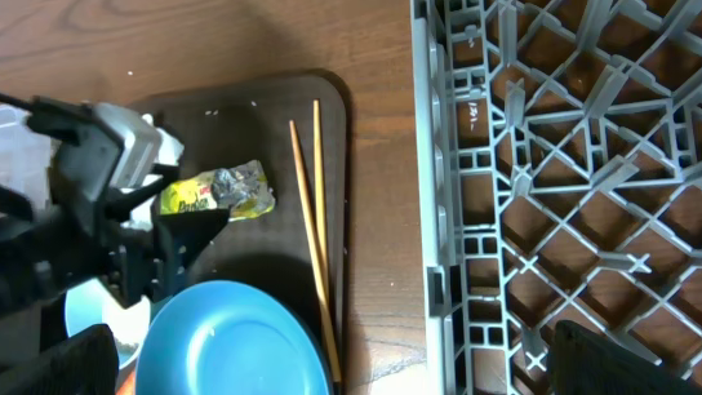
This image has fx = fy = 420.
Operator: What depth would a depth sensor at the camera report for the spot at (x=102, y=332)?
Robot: 0.084 metres
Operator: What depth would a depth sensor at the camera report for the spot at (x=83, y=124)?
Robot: 0.246 metres
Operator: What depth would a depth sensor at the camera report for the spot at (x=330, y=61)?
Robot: 0.406 metres
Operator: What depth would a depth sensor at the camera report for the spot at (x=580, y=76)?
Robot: 0.320 metres
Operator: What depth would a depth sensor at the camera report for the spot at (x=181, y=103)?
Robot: 0.463 metres
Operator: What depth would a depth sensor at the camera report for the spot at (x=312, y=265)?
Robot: 0.369 metres
